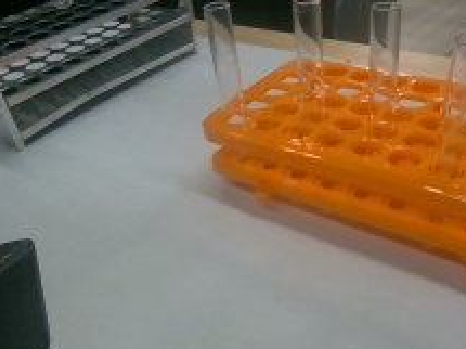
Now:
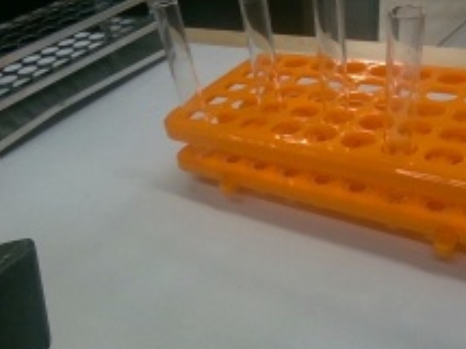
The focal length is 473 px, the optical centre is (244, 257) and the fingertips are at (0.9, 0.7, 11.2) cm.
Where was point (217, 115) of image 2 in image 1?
[257, 121]
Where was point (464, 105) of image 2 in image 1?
out of view
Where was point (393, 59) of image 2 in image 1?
[452, 80]
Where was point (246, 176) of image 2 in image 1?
[282, 184]
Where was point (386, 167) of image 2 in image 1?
[433, 188]
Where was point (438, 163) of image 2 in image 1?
out of view
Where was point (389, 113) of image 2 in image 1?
[439, 133]
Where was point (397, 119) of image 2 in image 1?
[445, 140]
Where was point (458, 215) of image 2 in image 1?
out of view
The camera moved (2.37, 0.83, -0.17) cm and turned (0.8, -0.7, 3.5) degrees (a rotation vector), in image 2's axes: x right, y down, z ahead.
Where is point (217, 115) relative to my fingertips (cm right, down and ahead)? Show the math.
Match in image 1: (257, 121)
Lens distortion: small
With the camera's turn undone = (257, 121) rotated by (-0.8, 0.7, -3.5) degrees = (255, 127)
Disparity in x = 255 - 217 = 38 px
Pixels from centre = 255 - 244 = 11 px
Depth = (focal length * move right - pixels from centre * move ahead) / disparity = (473 * 2.37 - 11 * (-0.17)) / 38 = (1121.01 - (-1.87)) / 38 = 1122.88 / 38 = 29.5 cm
Right of the camera = (x - centre x) * depth / focal length = (217 - 244) * 29.5 / 473 = -1.7 cm
Down from the camera = (y - centre y) * depth / focal length = (115 - 257) * 29.5 / 473 = -8.9 cm
Offset = (right, down, depth) - fingertips = (-1.7, -8.9, 29.5) - (0.9, 0.7, 11.2) = (-2.6, -9.6, 18.3) cm
Is that point where the fingertips would close? no
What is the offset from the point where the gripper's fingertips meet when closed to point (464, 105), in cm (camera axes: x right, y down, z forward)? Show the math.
Match in image 1: out of view, so can't triangulate
Estimated depth ≈ 26.4 cm
Right of the camera ≈ 12.4 cm
Down from the camera ≈ -8.6 cm
Offset = (right, down, depth) - fingertips = (12.4, -8.6, 26.4) - (0.9, 0.7, 11.2) = (11.5, -9.3, 15.2) cm
Is that point where the fingertips would close? no
